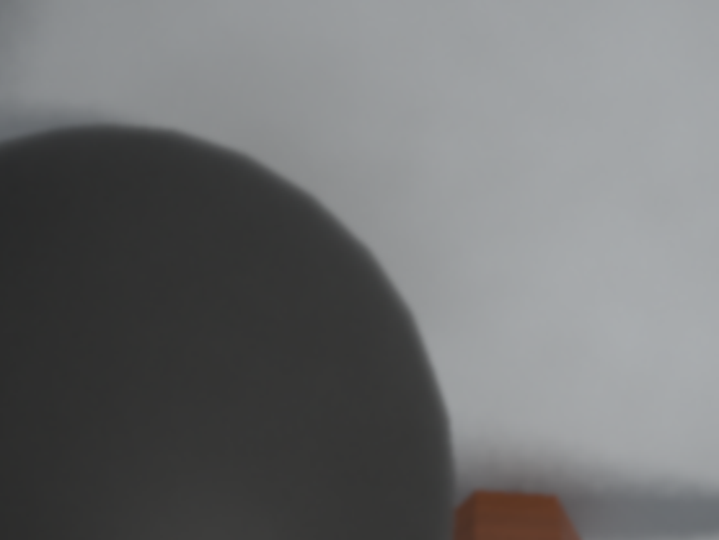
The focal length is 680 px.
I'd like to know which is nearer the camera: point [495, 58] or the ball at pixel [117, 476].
The ball at pixel [117, 476]
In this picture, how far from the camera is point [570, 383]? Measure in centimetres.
7.6 cm
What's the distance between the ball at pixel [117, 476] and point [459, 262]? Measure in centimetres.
4.9 cm
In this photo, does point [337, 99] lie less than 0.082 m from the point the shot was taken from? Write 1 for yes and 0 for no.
1
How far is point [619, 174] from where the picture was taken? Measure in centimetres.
6.4 cm
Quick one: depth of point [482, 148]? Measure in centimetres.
6.5 cm
